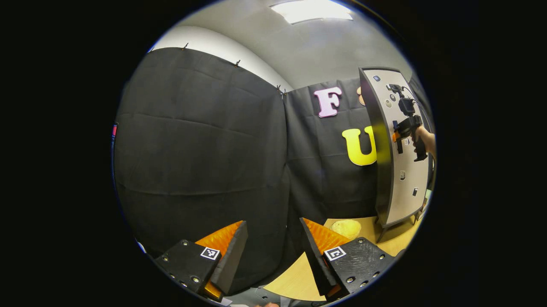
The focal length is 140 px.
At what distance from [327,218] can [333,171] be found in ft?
1.55

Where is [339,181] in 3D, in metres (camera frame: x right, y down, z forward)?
(0.517, 0.222, 0.925)

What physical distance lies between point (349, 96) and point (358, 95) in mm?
86

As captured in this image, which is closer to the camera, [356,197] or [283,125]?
[356,197]

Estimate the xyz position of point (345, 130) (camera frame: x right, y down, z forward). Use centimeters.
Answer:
(57.8, -21.9, 93.4)

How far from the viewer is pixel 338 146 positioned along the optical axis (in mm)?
958

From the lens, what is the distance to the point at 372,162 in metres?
0.78

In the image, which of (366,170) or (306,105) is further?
(306,105)

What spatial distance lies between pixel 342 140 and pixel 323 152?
0.19 metres

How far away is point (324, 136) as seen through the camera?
3.453 feet

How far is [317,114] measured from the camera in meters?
1.14

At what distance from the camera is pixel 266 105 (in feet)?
3.90

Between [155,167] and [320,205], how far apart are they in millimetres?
1190

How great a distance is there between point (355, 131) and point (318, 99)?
525 millimetres

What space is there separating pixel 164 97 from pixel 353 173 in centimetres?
135.4

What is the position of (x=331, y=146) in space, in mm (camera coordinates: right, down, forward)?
(476, -80, 996)

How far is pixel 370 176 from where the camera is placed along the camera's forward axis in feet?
2.57

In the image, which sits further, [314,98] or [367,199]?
[314,98]

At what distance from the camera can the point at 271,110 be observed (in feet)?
4.05

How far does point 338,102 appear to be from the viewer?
999mm

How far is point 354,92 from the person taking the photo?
0.91m
